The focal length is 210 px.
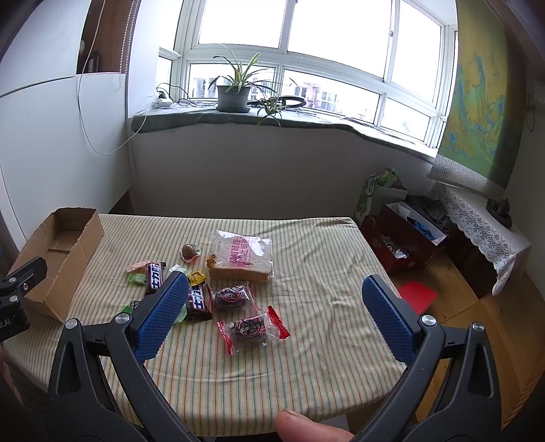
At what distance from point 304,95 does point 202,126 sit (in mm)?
985

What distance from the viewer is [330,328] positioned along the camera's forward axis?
0.277 meters

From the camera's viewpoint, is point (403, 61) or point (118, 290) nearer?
point (118, 290)

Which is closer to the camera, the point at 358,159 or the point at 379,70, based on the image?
the point at 358,159

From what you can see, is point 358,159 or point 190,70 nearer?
point 358,159

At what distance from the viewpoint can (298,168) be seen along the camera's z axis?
853 millimetres

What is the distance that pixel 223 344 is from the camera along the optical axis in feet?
0.777

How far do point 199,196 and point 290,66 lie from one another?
44.00 inches

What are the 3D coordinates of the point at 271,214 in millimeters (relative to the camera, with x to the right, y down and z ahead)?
(-11, -1, 957)

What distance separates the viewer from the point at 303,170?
861 millimetres

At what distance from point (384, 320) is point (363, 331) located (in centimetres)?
25.2

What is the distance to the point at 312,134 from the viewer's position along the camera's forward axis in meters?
0.782

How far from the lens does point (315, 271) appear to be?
0.376 m

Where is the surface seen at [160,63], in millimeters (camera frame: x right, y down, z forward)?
(-686, -922, 883)

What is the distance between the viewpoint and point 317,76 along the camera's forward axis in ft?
4.222

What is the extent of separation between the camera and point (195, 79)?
47.62 inches

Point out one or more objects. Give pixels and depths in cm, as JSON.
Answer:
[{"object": "red box", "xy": [405, 241], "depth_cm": 72.5}]

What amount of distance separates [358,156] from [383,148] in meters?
0.137
